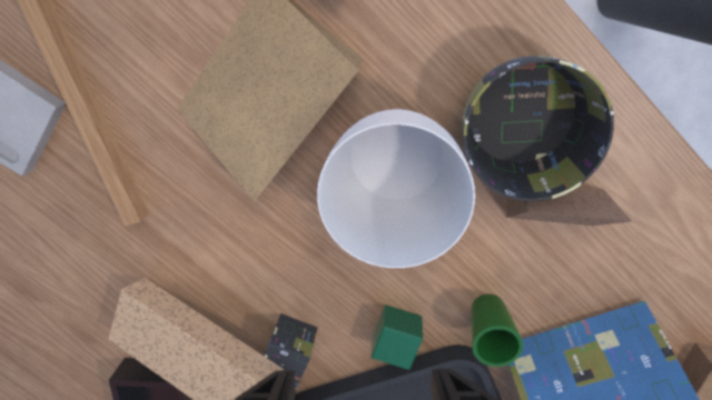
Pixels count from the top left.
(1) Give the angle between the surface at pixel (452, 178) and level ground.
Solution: ~76 degrees
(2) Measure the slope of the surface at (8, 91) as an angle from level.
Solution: ~0 degrees
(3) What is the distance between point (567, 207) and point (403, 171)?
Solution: ~14.9 cm
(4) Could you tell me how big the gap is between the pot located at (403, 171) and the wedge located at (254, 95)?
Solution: ~2.3 cm
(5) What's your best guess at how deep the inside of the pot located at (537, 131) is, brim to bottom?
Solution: ~6.5 cm
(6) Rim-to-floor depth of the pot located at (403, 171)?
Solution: ~10.1 cm
